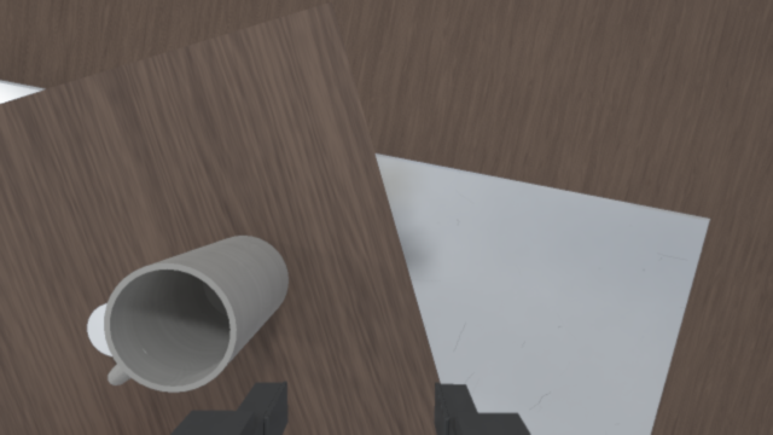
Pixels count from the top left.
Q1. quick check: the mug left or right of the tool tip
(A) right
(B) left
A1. B

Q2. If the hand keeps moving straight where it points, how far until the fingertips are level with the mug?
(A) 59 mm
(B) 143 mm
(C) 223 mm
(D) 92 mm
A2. D

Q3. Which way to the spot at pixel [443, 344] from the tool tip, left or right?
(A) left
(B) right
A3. B

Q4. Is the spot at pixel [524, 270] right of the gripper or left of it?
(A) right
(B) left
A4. A

